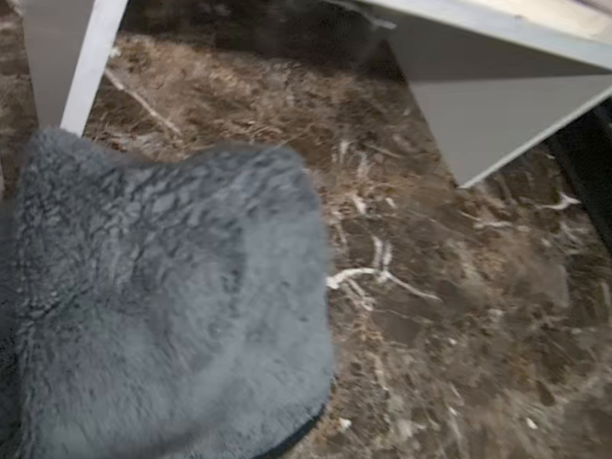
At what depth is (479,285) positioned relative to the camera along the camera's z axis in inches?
14.83

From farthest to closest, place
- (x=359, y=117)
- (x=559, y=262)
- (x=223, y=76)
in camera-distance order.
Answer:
(x=559, y=262) > (x=359, y=117) > (x=223, y=76)

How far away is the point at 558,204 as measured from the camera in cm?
50.7

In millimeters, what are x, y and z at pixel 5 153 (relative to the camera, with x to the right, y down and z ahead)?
(-140, -36, 200)

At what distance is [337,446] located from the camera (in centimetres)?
23.9

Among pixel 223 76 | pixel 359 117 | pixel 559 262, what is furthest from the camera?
pixel 559 262

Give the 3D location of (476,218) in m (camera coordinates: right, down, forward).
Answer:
(0.121, -0.004, 0.418)

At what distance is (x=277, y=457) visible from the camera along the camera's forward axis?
21.5 centimetres

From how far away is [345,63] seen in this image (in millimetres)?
418

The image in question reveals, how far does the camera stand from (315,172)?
13.06 inches

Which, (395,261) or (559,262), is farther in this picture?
(559,262)

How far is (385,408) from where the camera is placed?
270 millimetres

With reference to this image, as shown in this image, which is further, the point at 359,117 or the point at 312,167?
the point at 359,117

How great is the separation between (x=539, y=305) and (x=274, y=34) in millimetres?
271

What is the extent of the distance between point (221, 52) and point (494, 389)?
0.880 ft

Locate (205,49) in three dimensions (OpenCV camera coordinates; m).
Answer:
(-0.069, -0.112, 0.325)

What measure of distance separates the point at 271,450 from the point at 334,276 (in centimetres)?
11.2

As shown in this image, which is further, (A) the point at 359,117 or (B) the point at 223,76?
(A) the point at 359,117

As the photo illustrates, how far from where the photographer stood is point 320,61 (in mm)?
398

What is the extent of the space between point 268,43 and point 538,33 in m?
0.169

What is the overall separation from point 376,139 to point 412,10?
0.171 m

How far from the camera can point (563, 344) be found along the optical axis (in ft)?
1.317
